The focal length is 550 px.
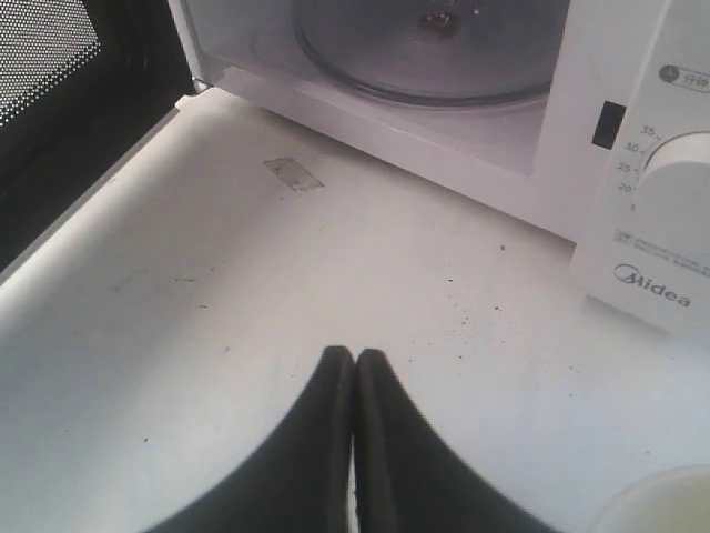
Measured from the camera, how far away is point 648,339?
0.949 ft

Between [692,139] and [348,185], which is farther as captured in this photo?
[348,185]

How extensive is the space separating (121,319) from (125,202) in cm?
11.4

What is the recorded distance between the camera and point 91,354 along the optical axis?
0.321 metres

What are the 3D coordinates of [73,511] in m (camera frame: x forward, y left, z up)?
(0.259, 0.132, -0.126)

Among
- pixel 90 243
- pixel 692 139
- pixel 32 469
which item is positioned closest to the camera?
pixel 692 139

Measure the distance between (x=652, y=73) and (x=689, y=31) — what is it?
1.8 centimetres

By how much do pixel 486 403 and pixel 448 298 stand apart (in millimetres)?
68

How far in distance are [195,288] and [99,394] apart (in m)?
0.081

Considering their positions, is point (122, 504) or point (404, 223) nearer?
point (122, 504)

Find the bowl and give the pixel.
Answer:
(665, 501)

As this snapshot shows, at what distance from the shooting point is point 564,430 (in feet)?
0.857

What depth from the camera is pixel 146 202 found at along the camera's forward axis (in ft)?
1.353

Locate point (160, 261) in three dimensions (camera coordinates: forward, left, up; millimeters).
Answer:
(369, 130, -13)

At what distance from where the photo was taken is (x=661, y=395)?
0.876 ft

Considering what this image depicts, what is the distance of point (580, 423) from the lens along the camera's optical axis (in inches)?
10.33

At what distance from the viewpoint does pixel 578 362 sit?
28.4 cm

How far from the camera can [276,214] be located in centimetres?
38.9
